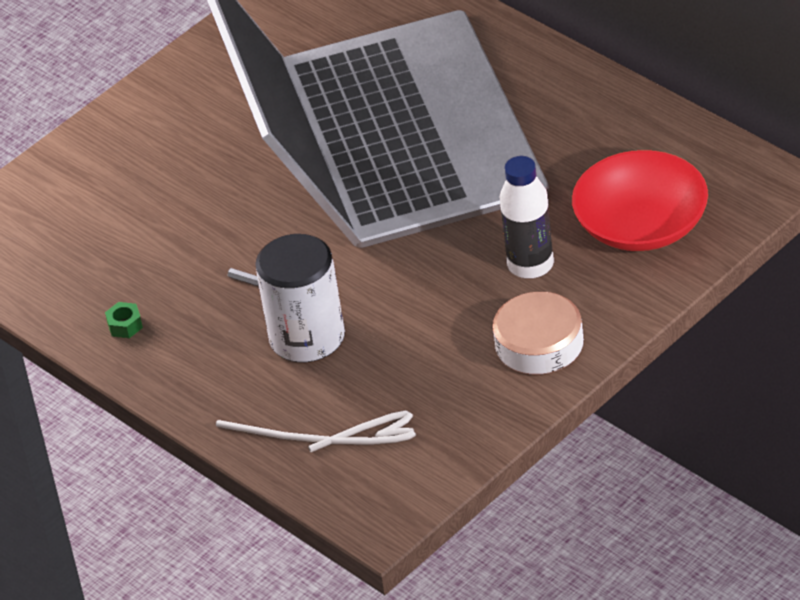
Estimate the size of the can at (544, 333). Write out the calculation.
Actual size ≈ 8.4 cm
Opposite edges: (494, 333), (582, 333)
Apparent size = 582 - 494 = 88 px
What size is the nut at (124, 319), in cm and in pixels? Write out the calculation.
Actual size ≈ 3.2 cm
Opposite edges: (108, 325), (139, 315)
Apparent size = sqrt((139 - 108)^2 + (325 - 315)^2) = 33 px
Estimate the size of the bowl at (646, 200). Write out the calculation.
Actual size ≈ 13.2 cm
Opposite edges: (572, 200), (706, 200)
Apparent size = 706 - 572 = 134 px
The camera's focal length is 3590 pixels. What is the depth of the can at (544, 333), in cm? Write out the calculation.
Depth = focal length * actual size / apparent size = 3590 * 8.4 / 88 = 342.7 cm
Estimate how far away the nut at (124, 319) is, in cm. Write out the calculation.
Depth = focal length * actual size / apparent size = 3590 * 3.2 / 33 = 348.1 cm
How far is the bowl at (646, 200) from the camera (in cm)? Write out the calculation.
Depth = focal length * actual size / apparent size = 3590 * 13.2 / 134 = 353.6 cm
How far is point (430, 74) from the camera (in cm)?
375.0
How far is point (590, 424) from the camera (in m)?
4.269
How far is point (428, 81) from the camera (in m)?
3.743
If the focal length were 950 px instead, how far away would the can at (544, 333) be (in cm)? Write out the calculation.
Depth = focal length * actual size / apparent size = 950 * 8.4 / 88 = 90.7 cm
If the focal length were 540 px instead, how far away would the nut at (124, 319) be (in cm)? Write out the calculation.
Depth = focal length * actual size / apparent size = 540 * 3.2 / 33 = 52.4 cm
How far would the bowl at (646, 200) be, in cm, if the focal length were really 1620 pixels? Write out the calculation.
Depth = focal length * actual size / apparent size = 1620 * 13.2 / 134 = 159.6 cm
